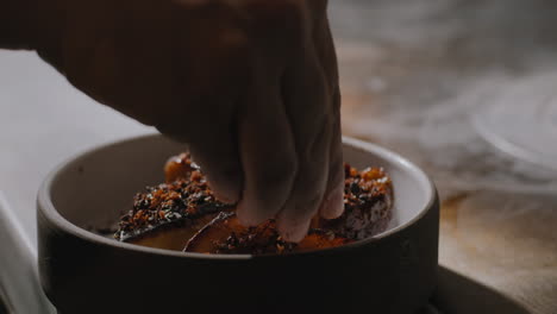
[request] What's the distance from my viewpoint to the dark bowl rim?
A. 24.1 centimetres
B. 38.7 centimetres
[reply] B
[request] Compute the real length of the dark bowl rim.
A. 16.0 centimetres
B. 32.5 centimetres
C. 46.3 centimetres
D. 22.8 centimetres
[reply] A
